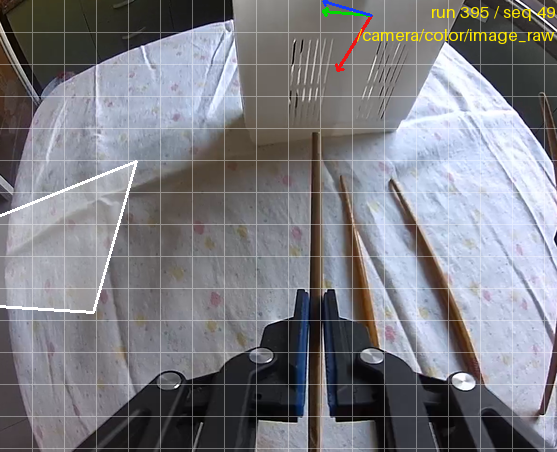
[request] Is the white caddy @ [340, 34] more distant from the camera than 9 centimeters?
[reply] yes
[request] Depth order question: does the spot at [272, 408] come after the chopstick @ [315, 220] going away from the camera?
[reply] no
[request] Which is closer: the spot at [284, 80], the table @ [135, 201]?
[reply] the spot at [284, 80]
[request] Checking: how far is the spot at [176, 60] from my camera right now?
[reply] 29.0 centimeters
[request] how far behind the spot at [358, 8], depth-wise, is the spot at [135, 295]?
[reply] 5.6 centimeters
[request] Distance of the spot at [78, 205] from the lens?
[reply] 20.9 centimeters
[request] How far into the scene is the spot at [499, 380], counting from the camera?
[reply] 14.8 centimeters
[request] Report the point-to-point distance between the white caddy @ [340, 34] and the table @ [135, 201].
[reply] 18.4 centimeters
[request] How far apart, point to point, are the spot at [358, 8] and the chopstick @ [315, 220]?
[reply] 12.0 centimeters
